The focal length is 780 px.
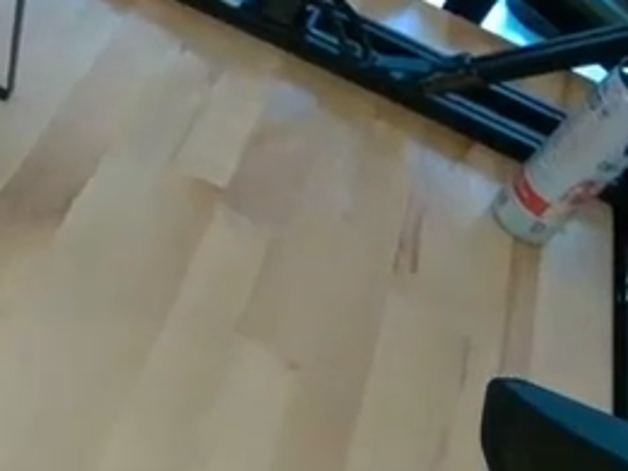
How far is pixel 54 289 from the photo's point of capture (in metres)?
0.483

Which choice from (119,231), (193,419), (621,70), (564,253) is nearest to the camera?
(193,419)

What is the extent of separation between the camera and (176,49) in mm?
667

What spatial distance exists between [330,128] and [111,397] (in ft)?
1.066

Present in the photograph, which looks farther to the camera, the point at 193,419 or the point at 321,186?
the point at 321,186

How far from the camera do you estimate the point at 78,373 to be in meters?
0.457

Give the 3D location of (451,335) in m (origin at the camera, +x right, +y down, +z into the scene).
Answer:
(0.097, 0.074, 0.601)

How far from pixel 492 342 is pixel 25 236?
0.351 meters

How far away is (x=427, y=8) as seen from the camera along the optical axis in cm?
84.9

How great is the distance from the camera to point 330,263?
23.43 inches

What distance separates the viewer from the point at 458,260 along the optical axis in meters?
0.652

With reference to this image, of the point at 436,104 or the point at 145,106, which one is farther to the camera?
the point at 436,104

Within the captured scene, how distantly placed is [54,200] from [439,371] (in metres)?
0.298

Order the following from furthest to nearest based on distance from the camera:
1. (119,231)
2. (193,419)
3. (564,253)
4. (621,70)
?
1. (564,253)
2. (621,70)
3. (119,231)
4. (193,419)

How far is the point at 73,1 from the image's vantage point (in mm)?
654

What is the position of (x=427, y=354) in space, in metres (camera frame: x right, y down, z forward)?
(0.077, 0.086, 0.581)

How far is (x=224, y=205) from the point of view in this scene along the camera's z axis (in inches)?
23.05

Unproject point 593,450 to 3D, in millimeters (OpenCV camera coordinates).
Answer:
(29, 23, 89)

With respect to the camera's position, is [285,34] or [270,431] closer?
[270,431]

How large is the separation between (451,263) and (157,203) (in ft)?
0.785

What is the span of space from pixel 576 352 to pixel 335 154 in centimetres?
24.2

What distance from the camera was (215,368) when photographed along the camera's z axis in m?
0.500

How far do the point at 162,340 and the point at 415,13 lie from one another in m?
0.487
